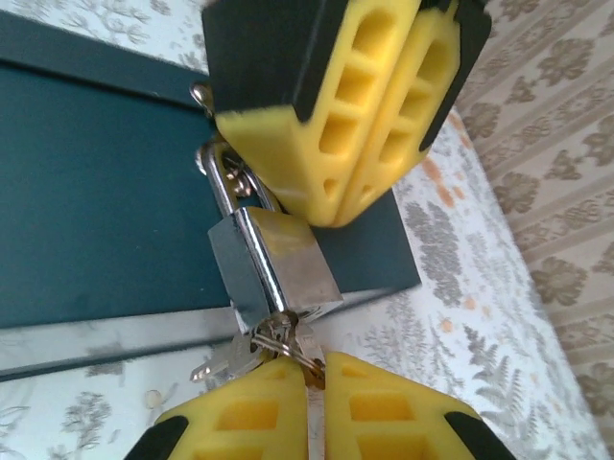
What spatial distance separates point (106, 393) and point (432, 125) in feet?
0.60

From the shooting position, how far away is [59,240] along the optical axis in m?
0.08

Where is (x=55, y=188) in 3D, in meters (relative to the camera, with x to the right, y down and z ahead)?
(-0.055, -0.009, 0.080)

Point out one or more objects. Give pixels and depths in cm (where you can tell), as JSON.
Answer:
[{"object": "ring", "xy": [283, 340]}, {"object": "box", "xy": [96, 192], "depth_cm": 8.6}, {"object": "key", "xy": [223, 361]}, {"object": "padlock", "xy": [288, 264], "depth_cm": 8.9}]

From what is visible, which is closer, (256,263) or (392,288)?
(256,263)

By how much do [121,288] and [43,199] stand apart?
2.5 cm

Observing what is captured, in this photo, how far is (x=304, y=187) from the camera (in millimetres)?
93

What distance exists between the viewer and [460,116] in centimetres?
65.4

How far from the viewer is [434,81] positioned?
0.337ft

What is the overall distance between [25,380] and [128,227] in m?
0.13

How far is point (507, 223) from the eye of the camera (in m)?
0.57

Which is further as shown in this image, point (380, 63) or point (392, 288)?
point (392, 288)

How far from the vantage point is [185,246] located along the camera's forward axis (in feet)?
0.31

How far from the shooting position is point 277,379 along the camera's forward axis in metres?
0.08

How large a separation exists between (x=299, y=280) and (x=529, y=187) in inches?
22.42

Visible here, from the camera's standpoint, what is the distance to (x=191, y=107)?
0.377 feet

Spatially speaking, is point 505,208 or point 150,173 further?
point 505,208

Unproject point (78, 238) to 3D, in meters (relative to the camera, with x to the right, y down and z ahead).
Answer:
(-0.050, 0.002, 0.080)
